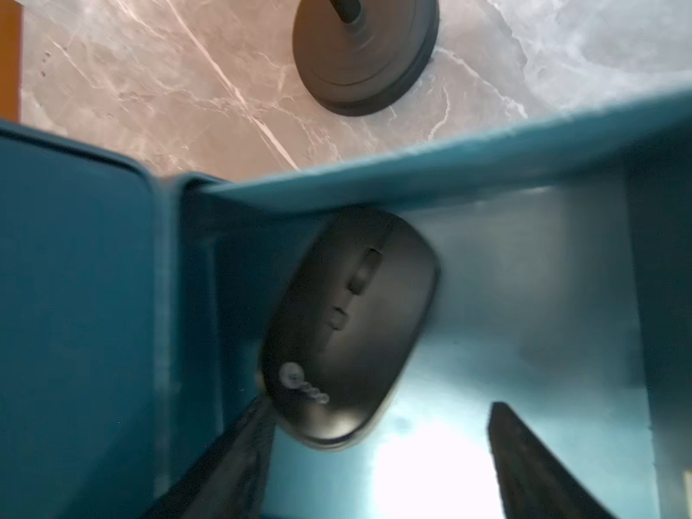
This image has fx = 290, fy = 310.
### what correction lines the end effector up with the round-based stand seen at (364, 44)? horizontal and vertical
[centimetres]
Left 1.7cm / up 11.9cm

### How far forward, along the gripper's axis, is the round-based stand seen at (364, 44) from the tips of the jaws in centimetres?
18.3cm

